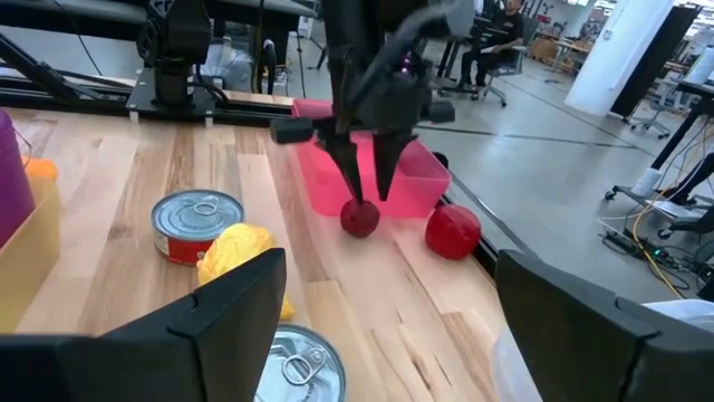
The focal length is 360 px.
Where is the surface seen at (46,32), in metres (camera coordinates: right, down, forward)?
(-0.706, -0.384, 0.815)

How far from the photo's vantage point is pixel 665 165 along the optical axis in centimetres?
300.5

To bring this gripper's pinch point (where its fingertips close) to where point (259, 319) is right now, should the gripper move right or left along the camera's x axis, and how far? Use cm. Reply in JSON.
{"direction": "left", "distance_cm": 3.3}

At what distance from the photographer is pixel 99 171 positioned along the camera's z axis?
1.409ft

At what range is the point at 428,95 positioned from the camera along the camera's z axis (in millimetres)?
298

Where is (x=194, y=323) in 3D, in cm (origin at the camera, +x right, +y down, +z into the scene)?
(-2.8, 2.1, 6.2)

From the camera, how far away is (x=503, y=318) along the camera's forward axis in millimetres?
373

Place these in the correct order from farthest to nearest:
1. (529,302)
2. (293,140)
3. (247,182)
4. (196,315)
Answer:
(247,182), (293,140), (529,302), (196,315)

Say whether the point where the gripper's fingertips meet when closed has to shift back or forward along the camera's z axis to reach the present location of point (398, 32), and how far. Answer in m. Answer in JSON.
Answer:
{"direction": "forward", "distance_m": 0.167}

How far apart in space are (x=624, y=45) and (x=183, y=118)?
5.79 m

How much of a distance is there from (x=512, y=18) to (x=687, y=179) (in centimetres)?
231.6

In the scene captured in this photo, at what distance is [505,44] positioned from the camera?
393.0 centimetres

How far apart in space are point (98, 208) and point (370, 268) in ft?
0.97

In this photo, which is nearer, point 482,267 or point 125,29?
point 482,267

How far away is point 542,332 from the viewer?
0.273 feet

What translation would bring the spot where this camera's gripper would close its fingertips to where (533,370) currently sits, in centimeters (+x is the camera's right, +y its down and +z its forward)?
(3.2, 2.2, -2.2)

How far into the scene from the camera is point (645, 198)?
9.292 feet

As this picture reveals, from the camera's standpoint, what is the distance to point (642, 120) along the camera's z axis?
16.709ft

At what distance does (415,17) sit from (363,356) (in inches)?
10.68

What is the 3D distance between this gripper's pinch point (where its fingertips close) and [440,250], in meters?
0.34

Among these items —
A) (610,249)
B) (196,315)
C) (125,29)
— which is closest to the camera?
(196,315)

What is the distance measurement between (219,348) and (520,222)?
2.51 metres

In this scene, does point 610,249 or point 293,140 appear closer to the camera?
point 293,140

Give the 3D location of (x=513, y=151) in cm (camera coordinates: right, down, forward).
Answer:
(152.2, -49.2, 350.4)

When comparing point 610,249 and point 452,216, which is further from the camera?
point 610,249

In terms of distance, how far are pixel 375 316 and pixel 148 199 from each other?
28.6 cm

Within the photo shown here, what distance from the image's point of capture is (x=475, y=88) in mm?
4658
